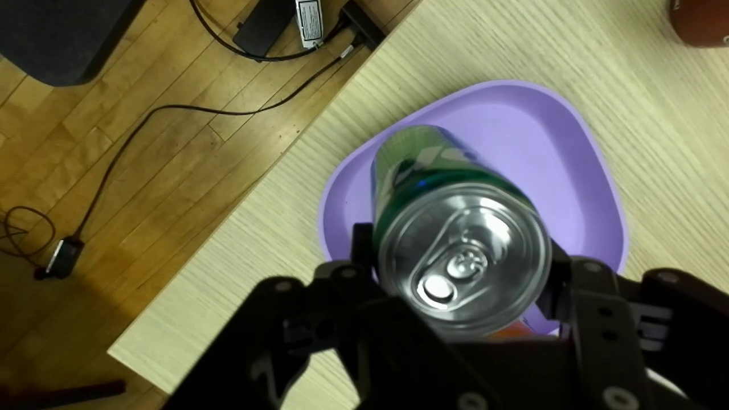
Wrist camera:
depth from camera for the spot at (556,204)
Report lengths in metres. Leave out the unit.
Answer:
0.295
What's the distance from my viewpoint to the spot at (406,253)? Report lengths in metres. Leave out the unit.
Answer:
0.129
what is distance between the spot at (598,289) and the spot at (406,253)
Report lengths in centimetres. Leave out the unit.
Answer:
5.4
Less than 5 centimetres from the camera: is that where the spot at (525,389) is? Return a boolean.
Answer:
False
